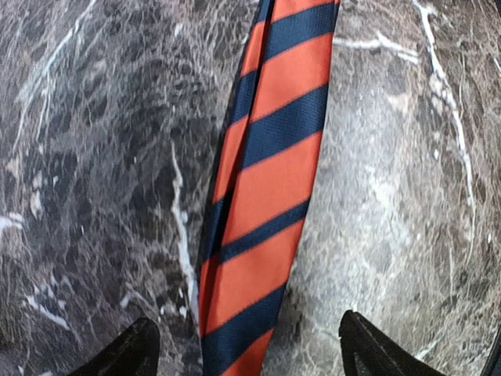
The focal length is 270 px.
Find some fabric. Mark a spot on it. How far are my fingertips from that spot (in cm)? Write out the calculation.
Where the fingertips would meet: pixel (250, 331), depth ≈ 9.2 cm
Fabric: pixel (274, 135), depth ≈ 11.8 cm
Ahead = object depth - fingertip depth = 11.8 - 9.2 = 2.6 cm
Right of the fingertips ≈ 1.1 cm
Down from the fingertips ≈ -7.8 cm
Straight-line distance = √(ahead² + right² + down²) = √(2.6² + 1.1² + (-7.8)²) = 8.3 cm
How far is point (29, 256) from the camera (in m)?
0.131
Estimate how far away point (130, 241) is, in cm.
12.9
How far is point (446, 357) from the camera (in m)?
0.118
